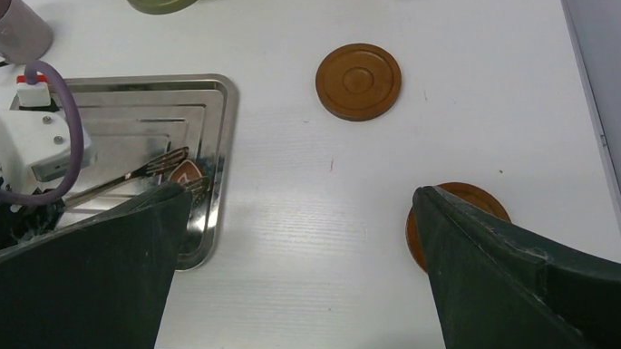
Question: If a pan meant to centre the mauve mug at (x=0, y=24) went the wrong way, which edge of the view would the mauve mug drift toward, left or right?
Answer: Left.

Question: From which side should air be blown at the mauve mug to move it away from the photo's middle, right or left?
Answer: Right.

Question: Which side of the image centre has room free of the tray at (x=150, y=115), left or right?
Answer: Right.

